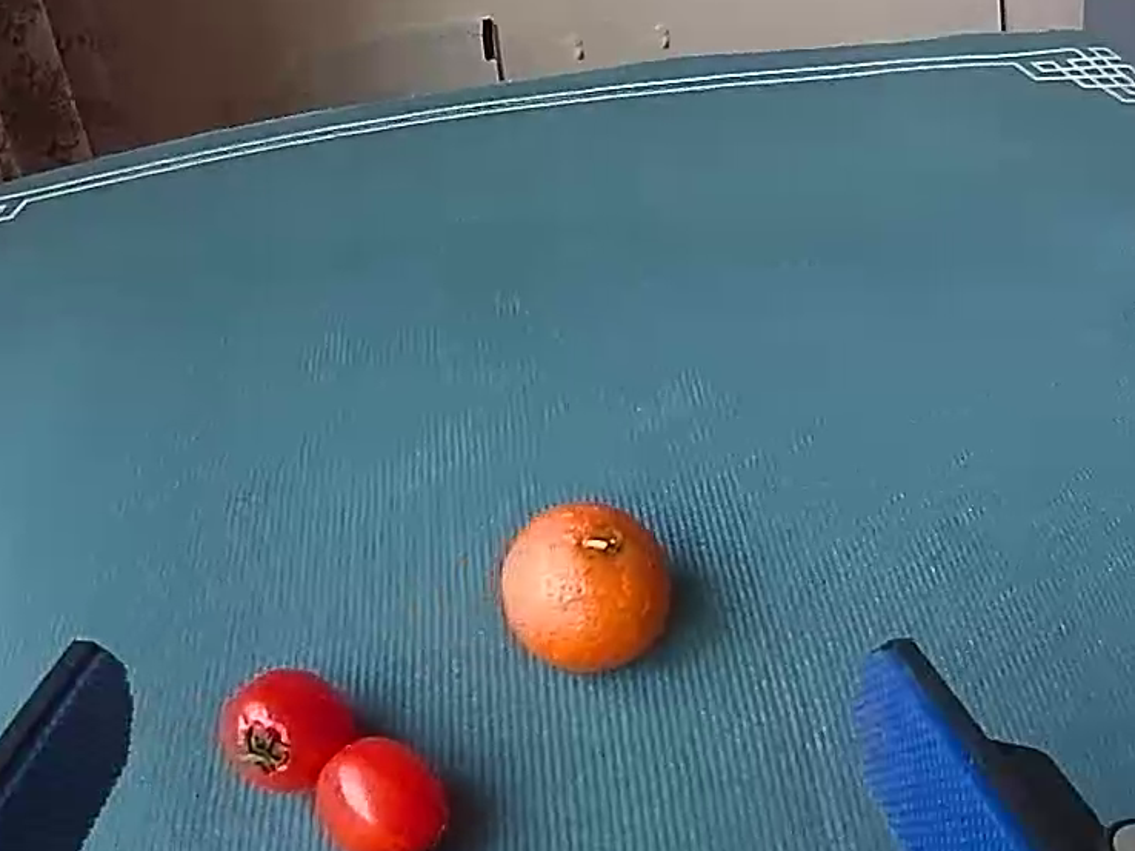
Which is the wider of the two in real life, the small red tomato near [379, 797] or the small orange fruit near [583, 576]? small orange fruit
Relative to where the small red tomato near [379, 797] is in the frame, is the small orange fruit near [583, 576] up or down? up
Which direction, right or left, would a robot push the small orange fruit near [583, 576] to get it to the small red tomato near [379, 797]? left
